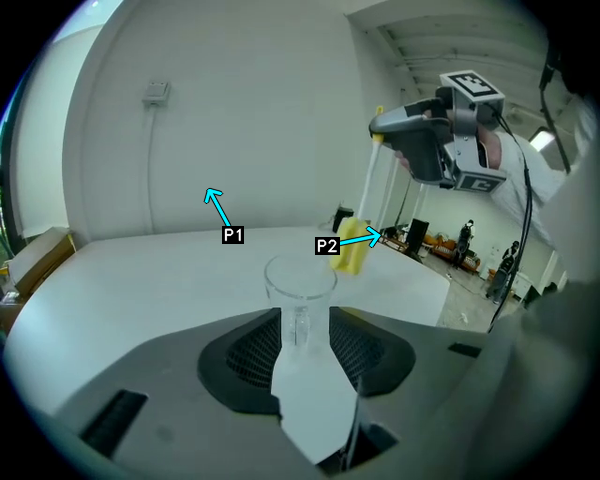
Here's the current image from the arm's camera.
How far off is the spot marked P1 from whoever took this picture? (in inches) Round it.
18 inches
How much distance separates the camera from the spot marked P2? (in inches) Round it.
67 inches
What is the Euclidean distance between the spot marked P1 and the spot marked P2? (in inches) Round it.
72 inches
